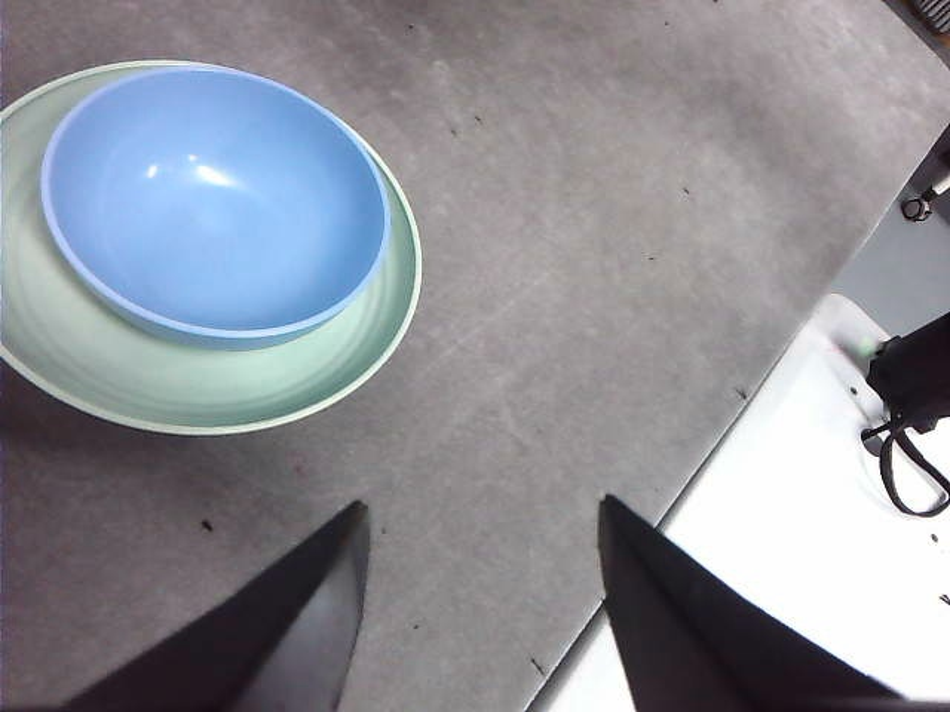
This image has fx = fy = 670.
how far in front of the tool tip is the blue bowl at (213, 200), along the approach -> 9.5 inches
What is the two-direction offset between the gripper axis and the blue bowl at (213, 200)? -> 5.5 inches left, 1.0 inches up
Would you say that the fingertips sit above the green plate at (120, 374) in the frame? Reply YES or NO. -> NO
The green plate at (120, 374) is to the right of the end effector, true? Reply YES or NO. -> NO
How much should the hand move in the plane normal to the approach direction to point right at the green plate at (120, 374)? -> 6.1 inches left, 1.4 inches down
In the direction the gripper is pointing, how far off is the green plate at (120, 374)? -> 6.4 inches
